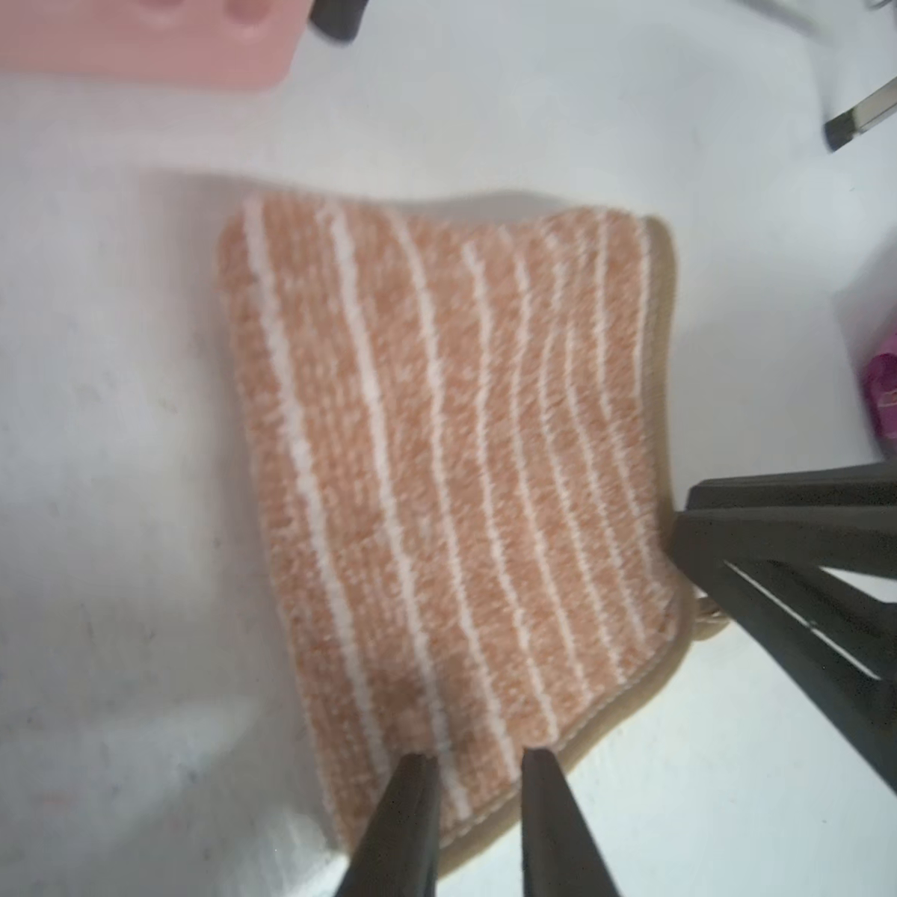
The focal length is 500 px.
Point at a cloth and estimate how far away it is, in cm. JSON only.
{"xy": [445, 466], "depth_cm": 11.4}
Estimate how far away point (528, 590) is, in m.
0.13
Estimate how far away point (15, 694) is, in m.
0.09
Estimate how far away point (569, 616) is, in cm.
13.4
